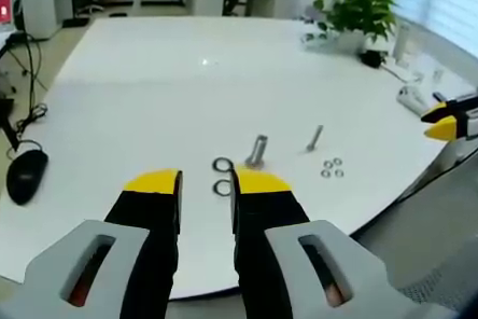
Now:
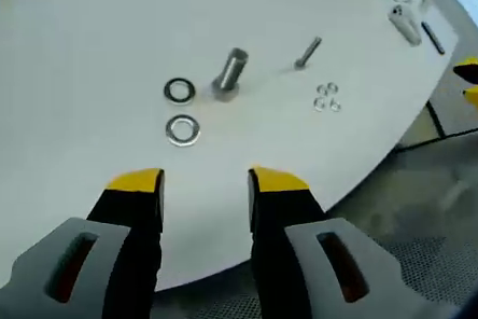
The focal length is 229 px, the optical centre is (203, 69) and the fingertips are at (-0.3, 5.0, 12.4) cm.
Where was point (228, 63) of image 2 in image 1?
[256, 145]
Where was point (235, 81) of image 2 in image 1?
[260, 157]
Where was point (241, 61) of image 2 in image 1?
[263, 142]
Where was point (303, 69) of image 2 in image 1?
[314, 151]
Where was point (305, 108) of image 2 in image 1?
[314, 177]
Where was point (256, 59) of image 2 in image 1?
[276, 144]
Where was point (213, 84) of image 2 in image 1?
[246, 161]
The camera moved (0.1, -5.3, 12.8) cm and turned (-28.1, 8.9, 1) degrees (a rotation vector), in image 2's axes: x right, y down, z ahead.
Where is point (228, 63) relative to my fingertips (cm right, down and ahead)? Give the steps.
In image 1: (256, 145)
Lens distortion: too large to triangulate
Estimated depth: about 23.2 cm
Right of the camera = (x - centre x) * depth / focal length = (228 - 203) * 23.2 / 229 = 2.5 cm
Down from the camera = (y - centre y) * depth / focal length = (63 - 69) * 23.2 / 229 = -0.6 cm
Offset = (right, down, depth) - fingertips = (2.5, -0.6, 23.2) - (-0.3, 5.0, 12.4) = (2.8, -5.6, 10.8) cm
Between the fingers? no
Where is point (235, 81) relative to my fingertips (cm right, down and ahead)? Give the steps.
In image 1: (260, 157)
Lens distortion: too large to triangulate
Estimated depth: about 24.7 cm
Right of the camera = (x - centre x) * depth / focal length = (235 - 203) * 24.7 / 229 = 3.5 cm
Down from the camera = (y - centre y) * depth / focal length = (81 - 69) * 24.7 / 229 = 1.3 cm
Offset = (right, down, depth) - fingertips = (3.5, 1.3, 24.7) - (-0.3, 5.0, 12.4) = (3.8, -3.7, 12.3) cm
Between the fingers? no
